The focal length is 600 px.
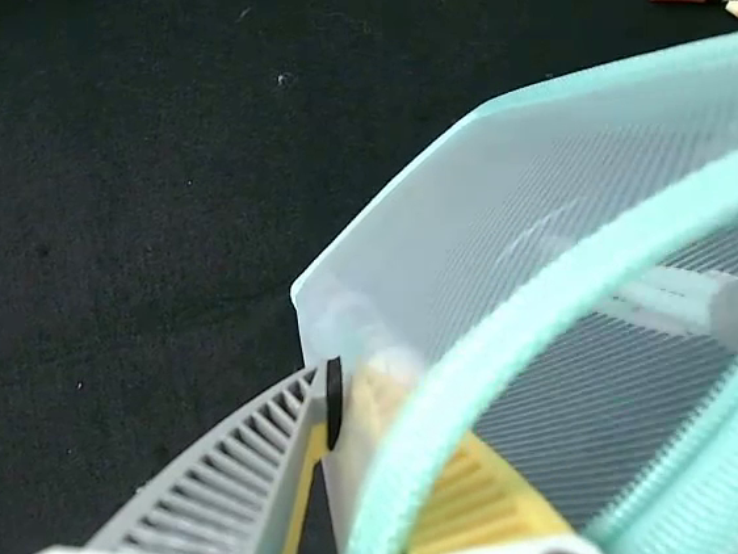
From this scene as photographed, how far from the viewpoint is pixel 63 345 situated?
251mm

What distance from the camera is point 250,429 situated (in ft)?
0.341

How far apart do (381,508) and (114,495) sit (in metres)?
0.202

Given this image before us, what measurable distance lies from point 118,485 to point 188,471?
0.583 feet

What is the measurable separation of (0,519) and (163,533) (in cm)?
22.0

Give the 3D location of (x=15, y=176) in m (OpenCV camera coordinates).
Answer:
(-0.153, -0.043, 0.259)

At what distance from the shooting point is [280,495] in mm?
91

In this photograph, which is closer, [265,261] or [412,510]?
[412,510]

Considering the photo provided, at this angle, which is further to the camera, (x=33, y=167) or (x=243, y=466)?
(x=33, y=167)

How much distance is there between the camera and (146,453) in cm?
24.5

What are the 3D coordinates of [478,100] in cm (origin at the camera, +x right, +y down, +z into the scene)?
(4.5, -7.3, 24.7)

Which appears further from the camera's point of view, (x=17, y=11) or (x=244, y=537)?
(x=17, y=11)

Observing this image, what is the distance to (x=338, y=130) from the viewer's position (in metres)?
0.251

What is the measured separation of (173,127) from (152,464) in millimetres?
141

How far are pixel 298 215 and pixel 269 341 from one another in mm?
54

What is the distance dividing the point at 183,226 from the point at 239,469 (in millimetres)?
177

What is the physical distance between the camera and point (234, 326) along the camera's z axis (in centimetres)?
24.7

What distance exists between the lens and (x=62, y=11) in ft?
0.867

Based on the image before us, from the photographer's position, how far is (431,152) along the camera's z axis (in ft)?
0.789

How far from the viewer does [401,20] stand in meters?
0.253

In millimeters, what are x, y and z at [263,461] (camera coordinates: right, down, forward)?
(-17, 30, 96)
